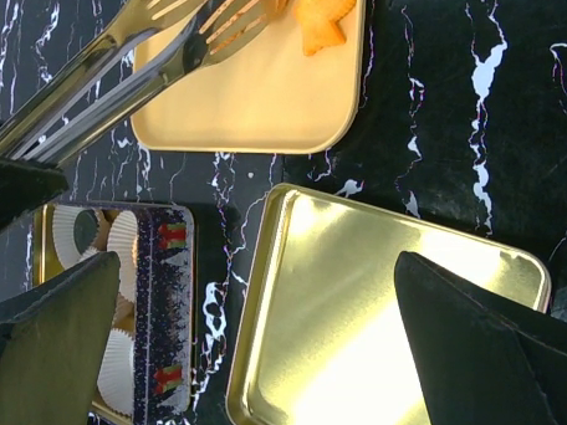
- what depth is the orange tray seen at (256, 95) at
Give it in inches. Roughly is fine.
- Looks like 14 in.
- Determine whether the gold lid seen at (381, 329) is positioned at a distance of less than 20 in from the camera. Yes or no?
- Yes.
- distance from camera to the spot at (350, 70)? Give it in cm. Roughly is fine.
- The camera is 30 cm from the spot at (350, 70).
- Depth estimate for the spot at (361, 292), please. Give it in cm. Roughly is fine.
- The depth is 30 cm.
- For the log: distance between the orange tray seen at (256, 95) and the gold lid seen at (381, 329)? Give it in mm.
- I'd say 179 mm.
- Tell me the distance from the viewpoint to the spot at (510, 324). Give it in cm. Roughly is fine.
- Around 9 cm.
